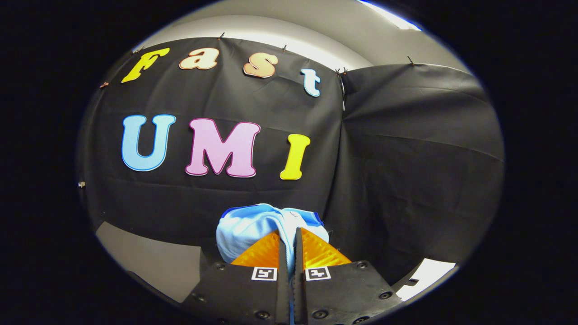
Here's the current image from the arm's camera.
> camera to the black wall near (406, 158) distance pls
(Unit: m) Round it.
0.63 m
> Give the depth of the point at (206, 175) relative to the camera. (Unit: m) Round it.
0.61 m
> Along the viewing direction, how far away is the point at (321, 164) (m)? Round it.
0.96 m
